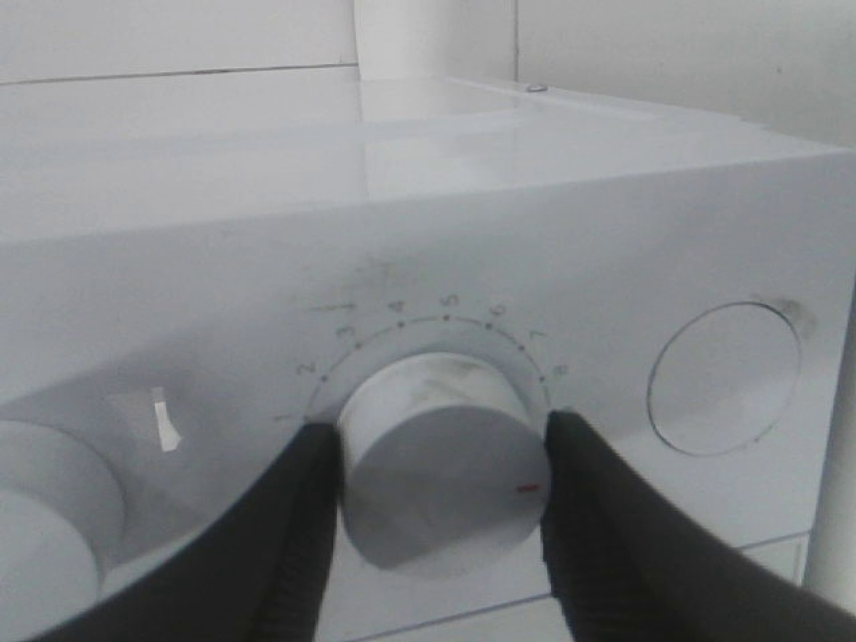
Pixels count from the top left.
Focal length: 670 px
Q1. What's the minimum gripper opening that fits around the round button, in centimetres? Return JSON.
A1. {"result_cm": 3.4}

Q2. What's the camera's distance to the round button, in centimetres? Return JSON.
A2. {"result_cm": 13.5}

